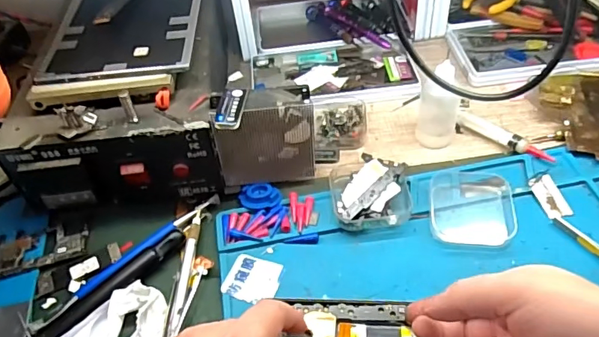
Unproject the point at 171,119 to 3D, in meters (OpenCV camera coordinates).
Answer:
(-0.098, -0.038, 0.368)

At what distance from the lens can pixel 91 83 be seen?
38.1cm

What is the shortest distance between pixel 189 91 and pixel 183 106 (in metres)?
0.019

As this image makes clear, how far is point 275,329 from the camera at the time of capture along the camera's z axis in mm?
255

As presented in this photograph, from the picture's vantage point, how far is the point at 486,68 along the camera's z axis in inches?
20.57

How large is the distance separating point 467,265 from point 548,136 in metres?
0.168

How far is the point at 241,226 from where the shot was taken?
1.293ft

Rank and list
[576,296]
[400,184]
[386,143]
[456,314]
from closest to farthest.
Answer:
[576,296], [456,314], [400,184], [386,143]

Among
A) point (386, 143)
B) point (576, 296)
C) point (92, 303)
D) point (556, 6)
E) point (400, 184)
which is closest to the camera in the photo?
point (576, 296)

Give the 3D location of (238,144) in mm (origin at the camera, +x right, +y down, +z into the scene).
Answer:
(-51, -20, 396)

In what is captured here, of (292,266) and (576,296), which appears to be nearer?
(576,296)

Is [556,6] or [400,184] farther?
[556,6]

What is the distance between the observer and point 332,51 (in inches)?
21.99

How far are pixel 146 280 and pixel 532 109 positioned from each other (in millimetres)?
391

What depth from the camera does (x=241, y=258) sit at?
0.375m

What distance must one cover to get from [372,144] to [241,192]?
5.36 inches

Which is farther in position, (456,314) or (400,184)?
(400,184)

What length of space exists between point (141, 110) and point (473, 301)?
0.273 m

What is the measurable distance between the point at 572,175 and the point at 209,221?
0.308 meters

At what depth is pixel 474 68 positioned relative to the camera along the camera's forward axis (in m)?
0.514

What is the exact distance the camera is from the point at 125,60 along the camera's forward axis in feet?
1.271

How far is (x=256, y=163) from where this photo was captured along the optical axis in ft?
1.363

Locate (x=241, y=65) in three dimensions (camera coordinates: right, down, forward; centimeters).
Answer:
(-6.7, -11.8, 55.7)
